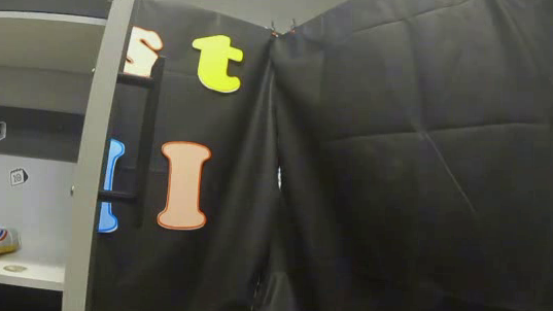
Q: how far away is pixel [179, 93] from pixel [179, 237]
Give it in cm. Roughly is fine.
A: 56cm
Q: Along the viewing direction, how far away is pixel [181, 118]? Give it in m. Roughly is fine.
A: 1.09m
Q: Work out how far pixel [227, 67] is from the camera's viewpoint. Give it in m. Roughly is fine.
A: 1.24m
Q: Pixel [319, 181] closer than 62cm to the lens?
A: No
